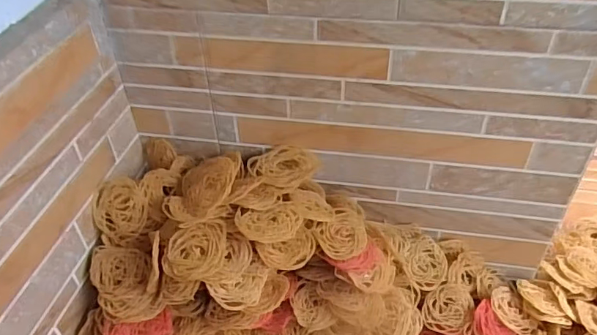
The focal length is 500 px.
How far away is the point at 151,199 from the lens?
1.755 feet

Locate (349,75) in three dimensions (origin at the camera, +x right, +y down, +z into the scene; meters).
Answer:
(0.051, -0.090, 0.508)

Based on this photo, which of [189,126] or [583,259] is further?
[583,259]

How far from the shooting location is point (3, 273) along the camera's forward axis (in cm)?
40.9

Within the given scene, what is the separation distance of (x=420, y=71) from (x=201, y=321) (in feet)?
1.089

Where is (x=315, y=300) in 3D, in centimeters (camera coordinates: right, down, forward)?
(1.9, 14.9, 54.4)

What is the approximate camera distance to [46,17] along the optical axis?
45.4cm

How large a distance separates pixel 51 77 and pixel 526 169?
0.475m

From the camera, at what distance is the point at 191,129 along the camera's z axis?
1.968 feet

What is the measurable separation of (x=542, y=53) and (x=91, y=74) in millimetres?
427

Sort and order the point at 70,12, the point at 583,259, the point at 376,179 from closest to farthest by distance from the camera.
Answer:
the point at 70,12
the point at 376,179
the point at 583,259

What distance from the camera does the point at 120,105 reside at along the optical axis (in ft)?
1.863

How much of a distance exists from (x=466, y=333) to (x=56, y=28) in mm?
534

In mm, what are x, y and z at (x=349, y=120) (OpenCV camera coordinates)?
(55, -49, 542)

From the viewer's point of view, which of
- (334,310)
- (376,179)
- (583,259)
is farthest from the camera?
(583,259)

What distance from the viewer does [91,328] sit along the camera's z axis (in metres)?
0.513

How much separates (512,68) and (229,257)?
32.1 centimetres

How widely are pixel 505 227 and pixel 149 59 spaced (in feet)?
1.477

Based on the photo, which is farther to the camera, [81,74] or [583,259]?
[583,259]

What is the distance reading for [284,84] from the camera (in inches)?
20.77

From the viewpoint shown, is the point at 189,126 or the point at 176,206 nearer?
the point at 176,206

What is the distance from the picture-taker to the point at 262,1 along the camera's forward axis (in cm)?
48.0

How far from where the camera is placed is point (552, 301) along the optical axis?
59.4 cm
